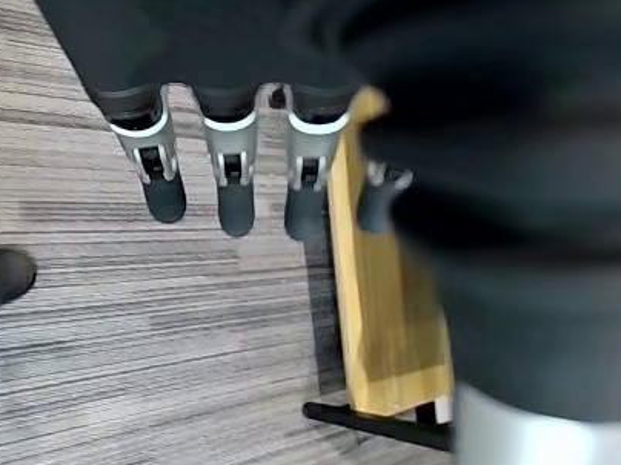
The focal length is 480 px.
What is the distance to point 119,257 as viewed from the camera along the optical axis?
2.208 ft

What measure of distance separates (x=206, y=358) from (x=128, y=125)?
2.111ft

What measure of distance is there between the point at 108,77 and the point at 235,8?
0.033 m

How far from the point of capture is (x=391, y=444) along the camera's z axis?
92.6cm

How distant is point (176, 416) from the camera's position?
67.8cm

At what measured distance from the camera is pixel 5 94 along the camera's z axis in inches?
24.67

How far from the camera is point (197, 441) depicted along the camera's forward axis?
2.265 feet

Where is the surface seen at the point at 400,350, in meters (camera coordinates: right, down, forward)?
(0.157, 0.204, 0.809)

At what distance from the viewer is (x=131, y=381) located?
65.2cm

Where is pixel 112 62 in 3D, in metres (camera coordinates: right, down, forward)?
(-0.033, -0.028, 0.087)

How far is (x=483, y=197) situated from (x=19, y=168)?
2.258 feet

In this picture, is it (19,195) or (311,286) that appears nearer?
(19,195)

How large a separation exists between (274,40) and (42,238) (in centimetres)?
64.0

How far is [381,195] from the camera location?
5.22 inches

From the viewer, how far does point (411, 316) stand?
2.740ft

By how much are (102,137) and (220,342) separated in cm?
33.6

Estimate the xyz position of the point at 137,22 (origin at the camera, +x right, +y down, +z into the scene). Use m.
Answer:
(-0.025, -0.031, 0.078)

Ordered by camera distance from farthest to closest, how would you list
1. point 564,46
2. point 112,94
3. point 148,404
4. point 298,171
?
point 148,404
point 298,171
point 112,94
point 564,46

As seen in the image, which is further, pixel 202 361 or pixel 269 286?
pixel 269 286

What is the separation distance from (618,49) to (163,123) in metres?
0.111

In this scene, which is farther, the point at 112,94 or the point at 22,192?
the point at 22,192

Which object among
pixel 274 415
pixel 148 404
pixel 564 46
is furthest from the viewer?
pixel 274 415

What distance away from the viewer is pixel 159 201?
0.170m
